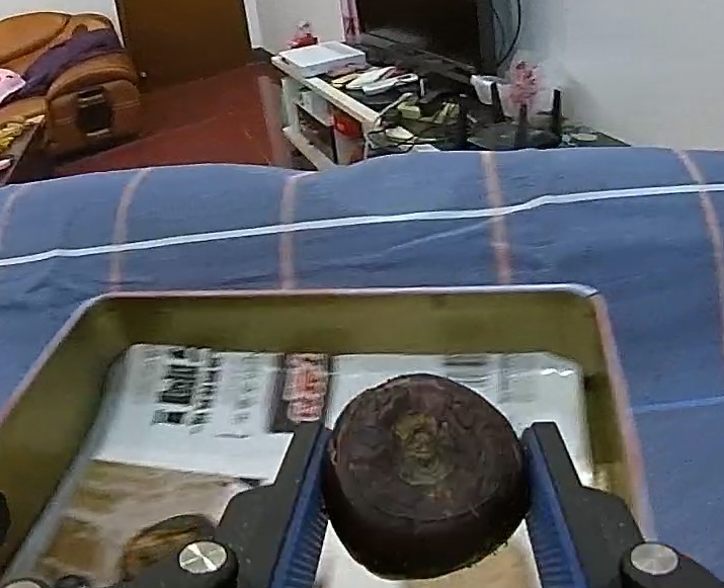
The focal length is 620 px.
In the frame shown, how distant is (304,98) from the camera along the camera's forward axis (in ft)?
7.122

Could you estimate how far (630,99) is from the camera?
117.7cm

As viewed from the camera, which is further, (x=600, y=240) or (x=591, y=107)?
(x=591, y=107)

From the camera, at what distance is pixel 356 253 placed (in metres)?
0.257

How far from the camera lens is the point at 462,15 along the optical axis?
1.414 metres

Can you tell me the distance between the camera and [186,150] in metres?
2.933

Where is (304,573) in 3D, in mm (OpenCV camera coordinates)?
(-9, 42, 87)

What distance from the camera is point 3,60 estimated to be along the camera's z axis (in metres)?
3.087

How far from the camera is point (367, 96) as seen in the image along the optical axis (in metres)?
1.665

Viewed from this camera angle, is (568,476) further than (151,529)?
No

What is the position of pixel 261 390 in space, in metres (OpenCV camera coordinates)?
(-0.040, 0.038, 0.244)

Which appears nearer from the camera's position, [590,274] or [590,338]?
[590,338]

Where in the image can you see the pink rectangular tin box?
[601,382]

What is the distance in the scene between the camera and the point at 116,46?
322.7cm

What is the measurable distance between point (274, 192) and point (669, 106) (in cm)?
108.2

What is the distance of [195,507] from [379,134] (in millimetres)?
1364

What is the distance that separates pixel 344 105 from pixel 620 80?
0.780 metres

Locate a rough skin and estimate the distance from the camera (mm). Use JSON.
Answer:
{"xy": [422, 483], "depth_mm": 104}

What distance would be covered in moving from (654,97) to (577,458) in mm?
1145
